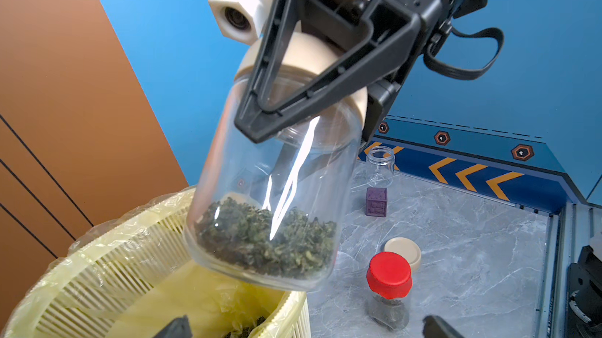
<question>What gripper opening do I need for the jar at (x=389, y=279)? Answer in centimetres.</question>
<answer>6.0</answer>
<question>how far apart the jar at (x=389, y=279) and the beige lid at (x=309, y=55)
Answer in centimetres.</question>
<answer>34.9</answer>
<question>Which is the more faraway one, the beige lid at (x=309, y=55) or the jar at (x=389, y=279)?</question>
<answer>jar</answer>
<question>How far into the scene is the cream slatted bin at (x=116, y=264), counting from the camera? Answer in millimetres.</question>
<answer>302</answer>
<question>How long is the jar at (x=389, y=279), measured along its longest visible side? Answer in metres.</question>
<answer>0.132</answer>
